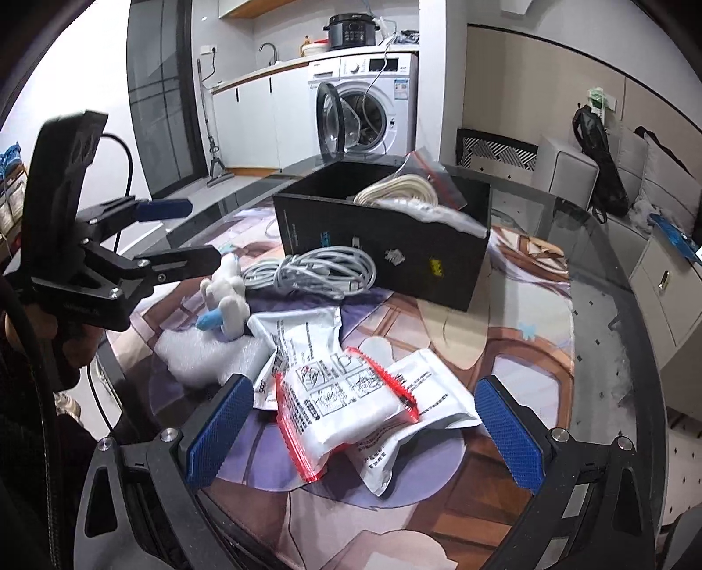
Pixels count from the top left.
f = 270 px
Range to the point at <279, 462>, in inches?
About 5.0in from the camera.

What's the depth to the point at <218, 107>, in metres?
Depth: 1.566m.

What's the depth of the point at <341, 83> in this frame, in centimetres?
Depth: 103.4cm.

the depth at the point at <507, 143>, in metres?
About 1.294m.

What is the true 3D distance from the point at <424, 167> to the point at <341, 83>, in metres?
Roughly 1.287m in a straight line.

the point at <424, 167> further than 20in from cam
No

